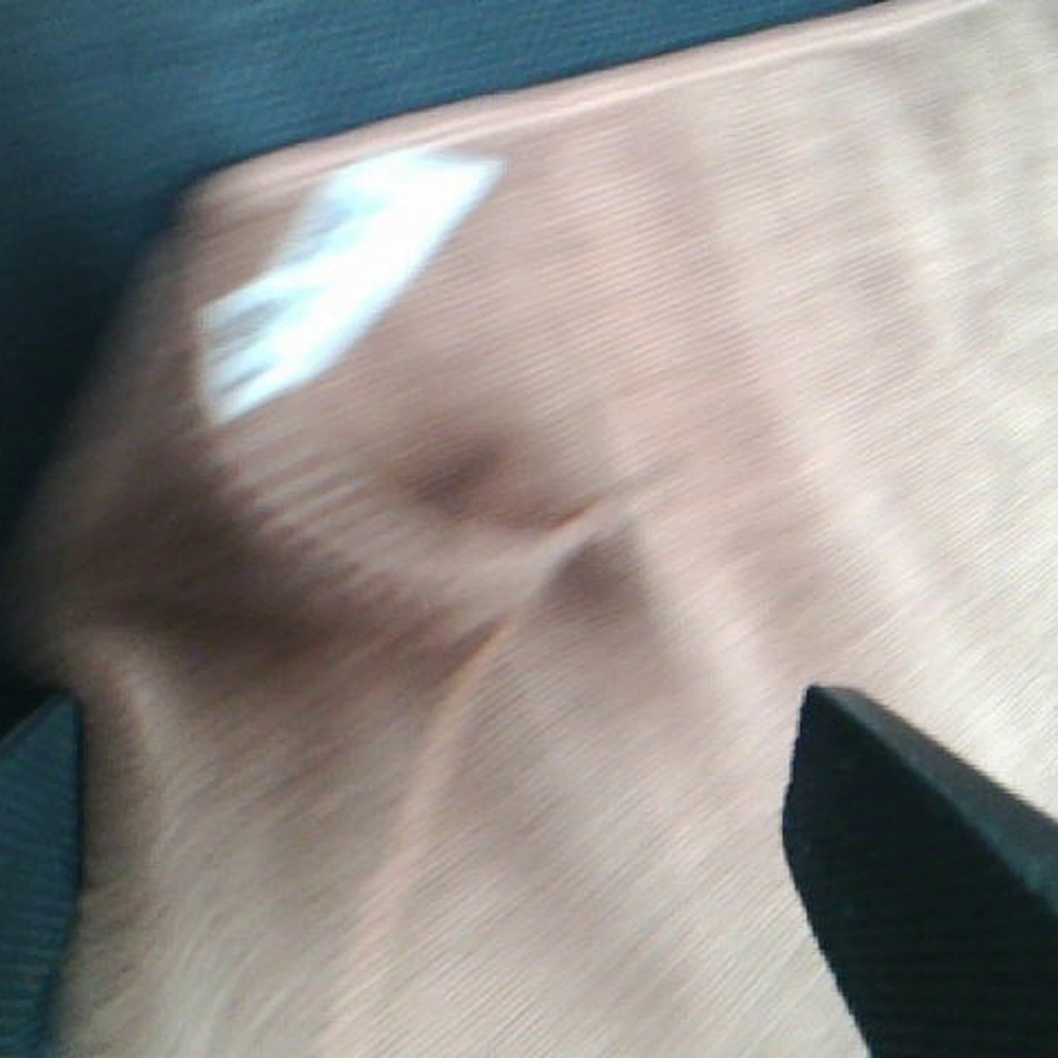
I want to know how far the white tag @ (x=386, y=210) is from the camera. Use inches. Roughly 5.5 in
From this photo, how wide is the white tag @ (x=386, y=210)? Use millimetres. Roughly 15 mm
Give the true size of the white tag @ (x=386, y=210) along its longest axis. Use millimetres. Roughly 45 mm
